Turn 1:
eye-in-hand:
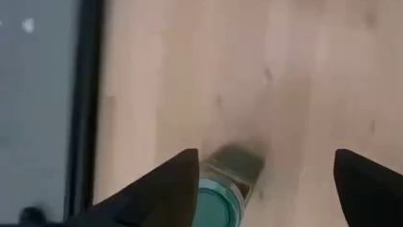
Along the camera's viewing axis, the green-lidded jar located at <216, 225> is 19cm out.
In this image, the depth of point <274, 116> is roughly 28cm.
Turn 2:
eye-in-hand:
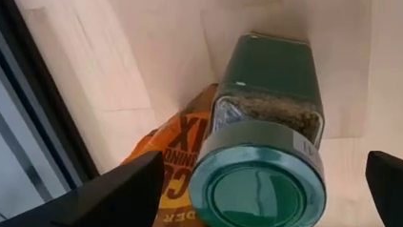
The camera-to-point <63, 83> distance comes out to 23cm.
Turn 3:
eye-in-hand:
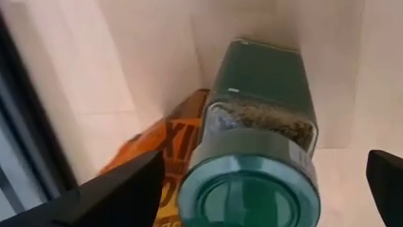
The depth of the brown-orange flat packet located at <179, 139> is 16cm.
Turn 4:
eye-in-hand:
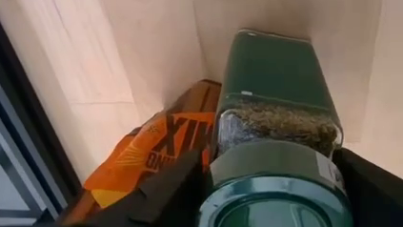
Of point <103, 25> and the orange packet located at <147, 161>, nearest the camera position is the orange packet located at <147, 161>.
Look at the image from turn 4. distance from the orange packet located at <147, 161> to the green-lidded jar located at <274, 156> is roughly 7cm
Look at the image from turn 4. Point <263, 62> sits 12cm from the camera.
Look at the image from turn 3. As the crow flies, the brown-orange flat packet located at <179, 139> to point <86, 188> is 8cm.
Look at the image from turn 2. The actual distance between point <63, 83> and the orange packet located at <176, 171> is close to 13cm.
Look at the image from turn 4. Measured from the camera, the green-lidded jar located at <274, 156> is 8cm away.
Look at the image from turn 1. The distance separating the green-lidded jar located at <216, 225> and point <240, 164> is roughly 8cm.
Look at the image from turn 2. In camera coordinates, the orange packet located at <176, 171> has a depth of 15cm.
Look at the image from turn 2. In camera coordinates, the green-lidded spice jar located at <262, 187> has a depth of 9cm.
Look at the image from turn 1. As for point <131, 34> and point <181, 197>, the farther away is point <131, 34>.
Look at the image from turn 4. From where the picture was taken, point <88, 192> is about 13cm away.
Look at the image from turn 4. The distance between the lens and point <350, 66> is 16cm.
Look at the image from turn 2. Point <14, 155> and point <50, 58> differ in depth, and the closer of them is point <50, 58>.
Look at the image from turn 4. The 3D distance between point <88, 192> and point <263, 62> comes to 9cm.
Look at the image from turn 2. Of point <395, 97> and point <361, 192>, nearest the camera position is point <395, 97>.
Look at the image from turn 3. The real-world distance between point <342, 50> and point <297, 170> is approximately 11cm.
